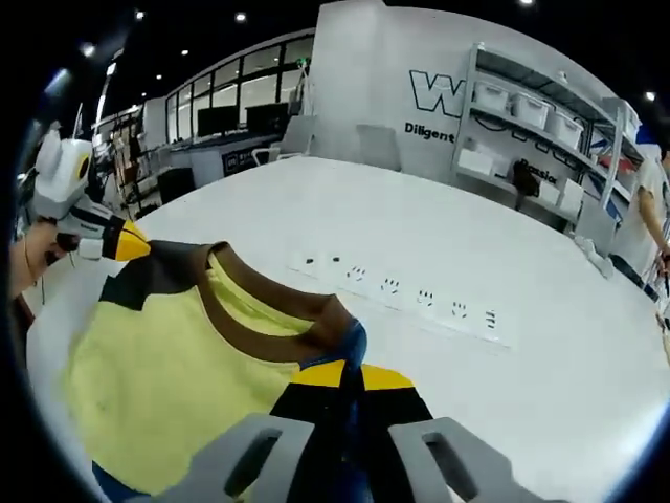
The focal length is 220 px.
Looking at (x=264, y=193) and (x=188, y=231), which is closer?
(x=188, y=231)

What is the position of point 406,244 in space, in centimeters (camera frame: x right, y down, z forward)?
(8.9, -2.8, 32.5)

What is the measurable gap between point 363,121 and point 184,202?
6.884 feet

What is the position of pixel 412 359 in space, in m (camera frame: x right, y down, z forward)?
(0.056, 0.083, 0.171)

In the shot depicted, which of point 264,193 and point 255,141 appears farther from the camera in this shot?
point 255,141

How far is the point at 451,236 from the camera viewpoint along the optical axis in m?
0.362

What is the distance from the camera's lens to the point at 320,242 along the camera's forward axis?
0.308 m

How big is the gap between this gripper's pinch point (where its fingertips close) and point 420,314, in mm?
107

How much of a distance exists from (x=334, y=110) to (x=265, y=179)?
1920 mm

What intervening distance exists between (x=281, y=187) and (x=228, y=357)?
0.452 metres

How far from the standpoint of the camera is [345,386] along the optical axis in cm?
9.1

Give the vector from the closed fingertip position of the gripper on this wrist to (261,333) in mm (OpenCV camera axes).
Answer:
(-75, -3, 20)

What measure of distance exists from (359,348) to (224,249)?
0.142 metres

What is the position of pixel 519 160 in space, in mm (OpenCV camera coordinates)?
(1761, -1047, 1569)

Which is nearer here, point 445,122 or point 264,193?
point 264,193

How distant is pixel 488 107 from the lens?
43.70 inches

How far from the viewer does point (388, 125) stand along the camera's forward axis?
198.9cm

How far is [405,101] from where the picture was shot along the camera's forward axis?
177.6cm

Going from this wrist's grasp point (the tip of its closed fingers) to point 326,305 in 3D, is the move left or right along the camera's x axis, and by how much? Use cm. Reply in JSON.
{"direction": "left", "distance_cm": 2.5}

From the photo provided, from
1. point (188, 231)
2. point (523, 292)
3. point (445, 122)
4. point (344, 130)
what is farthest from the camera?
point (344, 130)

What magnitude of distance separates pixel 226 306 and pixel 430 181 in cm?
71.4

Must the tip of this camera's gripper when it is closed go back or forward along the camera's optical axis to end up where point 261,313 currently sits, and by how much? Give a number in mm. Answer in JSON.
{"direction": "forward", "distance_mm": 28}

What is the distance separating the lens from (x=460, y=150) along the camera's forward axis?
1.362 m

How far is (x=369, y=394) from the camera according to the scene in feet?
0.254

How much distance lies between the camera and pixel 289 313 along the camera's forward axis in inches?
5.71

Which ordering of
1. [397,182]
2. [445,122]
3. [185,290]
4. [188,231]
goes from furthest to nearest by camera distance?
[445,122]
[397,182]
[188,231]
[185,290]

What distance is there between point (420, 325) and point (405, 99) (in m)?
2.405
